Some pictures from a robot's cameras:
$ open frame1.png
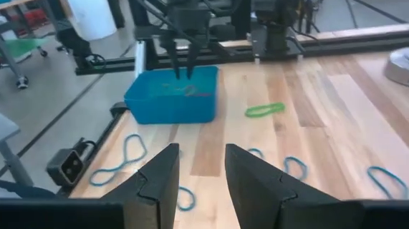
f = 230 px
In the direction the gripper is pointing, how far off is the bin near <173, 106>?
32.4 centimetres forward.
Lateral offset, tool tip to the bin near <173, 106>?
Around 2.6 centimetres to the left.
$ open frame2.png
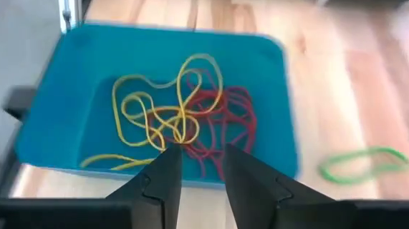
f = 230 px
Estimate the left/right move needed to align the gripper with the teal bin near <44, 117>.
Probably 10.9 centimetres to the left.
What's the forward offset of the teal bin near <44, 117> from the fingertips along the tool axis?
Approximately 5.8 centimetres.
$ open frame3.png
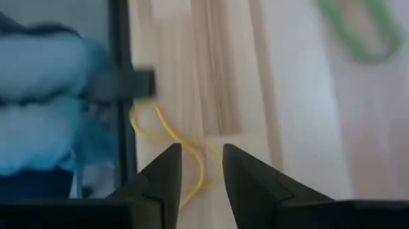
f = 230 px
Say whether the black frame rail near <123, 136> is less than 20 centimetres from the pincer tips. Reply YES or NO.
YES
